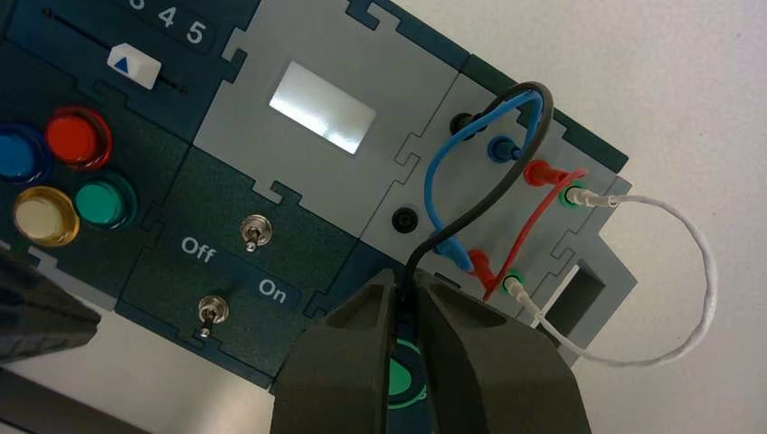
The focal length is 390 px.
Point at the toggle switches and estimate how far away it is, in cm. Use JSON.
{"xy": [255, 231], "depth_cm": 20.3}
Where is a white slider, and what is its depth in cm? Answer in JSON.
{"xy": [135, 66], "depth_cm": 17.5}
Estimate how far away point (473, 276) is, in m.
0.21
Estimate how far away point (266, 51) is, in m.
0.19
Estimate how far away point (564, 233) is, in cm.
20.7
